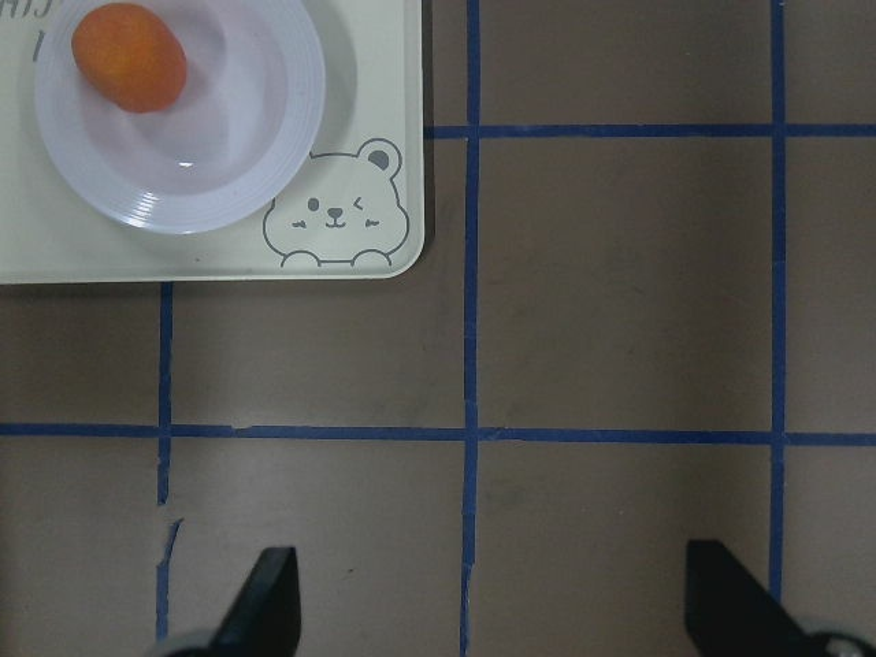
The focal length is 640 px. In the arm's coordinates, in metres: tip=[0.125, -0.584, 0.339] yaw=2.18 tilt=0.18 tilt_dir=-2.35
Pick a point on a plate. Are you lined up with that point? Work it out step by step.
Plate: pixel (189, 167)
Spot straight below the gripper: (473, 430)
Error right in the picture ≈ -0.219 m
Error up in the picture ≈ 0.212 m
Picture right, in the arm's axes = (cos(yaw), sin(yaw)) = (cos(2.18), sin(2.18)) = (-0.572, 0.820)
Picture up, in the arm's axes = (-sin(yaw), cos(yaw)) = (-0.820, -0.572)
Move = error right · picture right + error up · picture up = -0.219 · (-0.572, 0.820) + 0.212 · (-0.820, -0.572) = (-0.049, -0.301) m
Target = tip + move = (0.125, -0.584) + (-0.049, -0.301) = (0.076, -0.885) m
Distance to move = √((-0.049)² + (-0.301)²) = 0.305 m
Lined up (within 0.02 m)? 0.305 ≥ 0.02, so no
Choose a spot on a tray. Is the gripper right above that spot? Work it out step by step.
Tray: pixel (363, 163)
Spot straight below the gripper: (473, 430)
Error right in the picture ≈ -0.081 m
Error up in the picture ≈ 0.213 m
Picture right, in the arm's axes = (cos(yaw), sin(yaw)) = (cos(2.18), sin(2.18)) = (-0.572, 0.820)
Picture up, in the arm's axes = (-sin(yaw), cos(yaw)) = (-0.820, -0.572)
Move = error right · picture right + error up · picture up = -0.081 · (-0.572, 0.820) + 0.213 · (-0.820, -0.572) = (-0.128, -0.188) m
Target = tip + move = (0.125, -0.584) + (-0.128, -0.188) = (-0.003, -0.772) m
Distance to move = √((-0.128)² + (-0.188)²) = 0.227 m
Lined up (within 0.02 m)? 0.227 ≥ 0.02, so no
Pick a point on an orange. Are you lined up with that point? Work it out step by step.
Orange: pixel (129, 54)
Spot straight below the gripper: (473, 430)
Error right in the picture ≈ -0.230 m
Error up in the picture ≈ 0.270 m
Picture right, in the arm's axes = (cos(yaw), sin(yaw)) = (cos(2.18), sin(2.18)) = (-0.572, 0.820)
Picture up, in the arm's axes = (-sin(yaw), cos(yaw)) = (-0.820, -0.572)
Move = error right · picture right + error up · picture up = -0.230 · (-0.572, 0.820) + 0.270 · (-0.820, -0.572) = (-0.090, -0.343) m
Target = tip + move = (0.125, -0.584) + (-0.090, -0.343) = (0.035, -0.927) m
Distance to move = √((-0.090)² + (-0.343)²) = 0.355 m
Lined up (within 0.02 m)? 0.355 ≥ 0.02, so no
